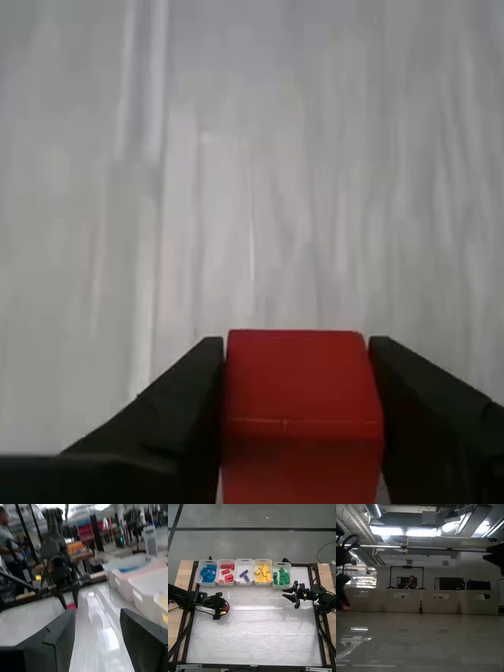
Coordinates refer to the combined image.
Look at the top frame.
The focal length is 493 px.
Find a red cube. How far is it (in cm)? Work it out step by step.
Pixel: (299, 422)
Edges: (223, 427), (383, 427)
Span in the image = 383 - 223 = 160 px
Physical span: about 2.8 cm
Distance = focal length * physical span / span in the image = 493 * 2.8 / 160 = 8.6 cm
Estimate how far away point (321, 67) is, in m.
0.152
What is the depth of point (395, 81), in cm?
14.8
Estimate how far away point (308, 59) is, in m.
0.154
